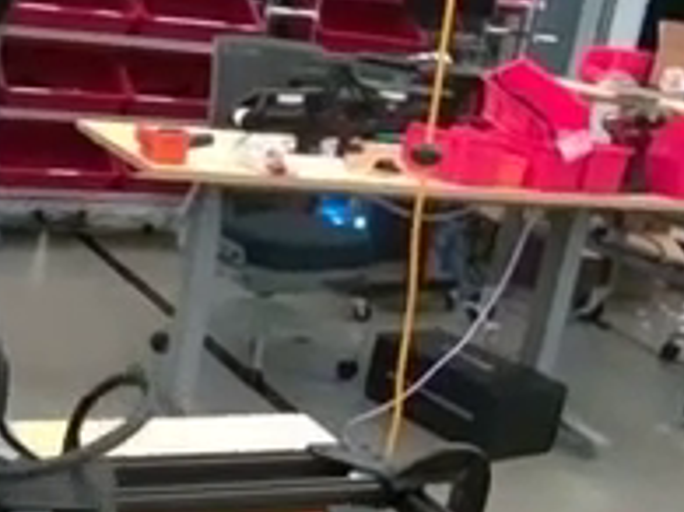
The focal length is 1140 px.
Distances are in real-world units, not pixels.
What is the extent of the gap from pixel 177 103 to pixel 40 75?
1.794 ft

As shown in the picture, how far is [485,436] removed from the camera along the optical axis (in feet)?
10.125

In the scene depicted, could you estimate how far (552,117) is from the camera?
118.86 inches

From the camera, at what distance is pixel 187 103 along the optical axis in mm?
4372

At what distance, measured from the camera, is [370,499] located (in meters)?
0.873

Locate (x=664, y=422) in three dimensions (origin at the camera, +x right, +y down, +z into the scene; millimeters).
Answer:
(916, 502, 3596)

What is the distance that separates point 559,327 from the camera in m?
3.480

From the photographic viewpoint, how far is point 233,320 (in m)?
3.581

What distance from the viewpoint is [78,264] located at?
4.102 metres

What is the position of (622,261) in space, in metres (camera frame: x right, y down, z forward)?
(1.005, 0.035, 4.601)

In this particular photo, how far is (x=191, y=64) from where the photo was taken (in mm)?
4365

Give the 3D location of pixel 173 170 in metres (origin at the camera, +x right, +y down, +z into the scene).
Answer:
(-0.386, -0.193, 2.562)

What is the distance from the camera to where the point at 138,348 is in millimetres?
3346
